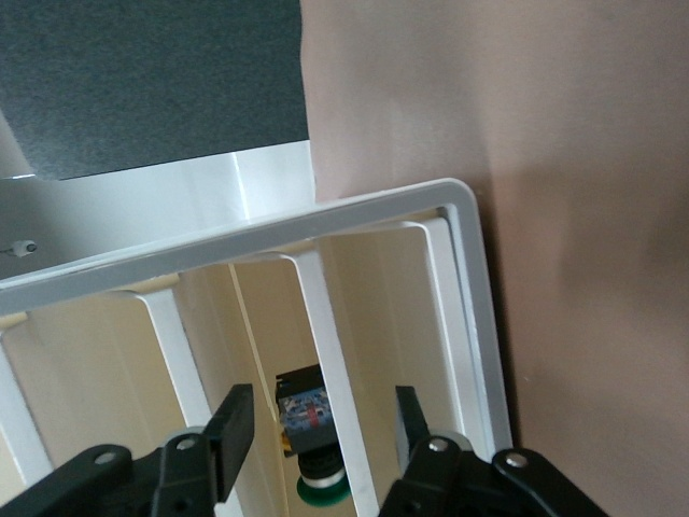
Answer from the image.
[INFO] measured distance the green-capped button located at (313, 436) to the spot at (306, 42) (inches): 18.0
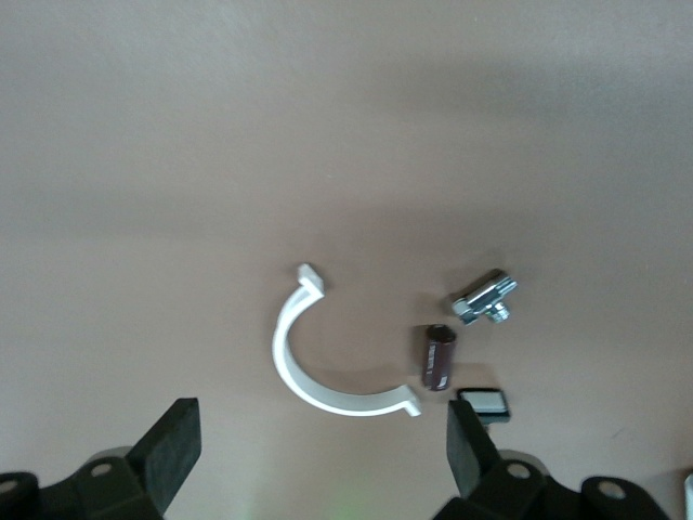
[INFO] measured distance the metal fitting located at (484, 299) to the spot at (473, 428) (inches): 10.5
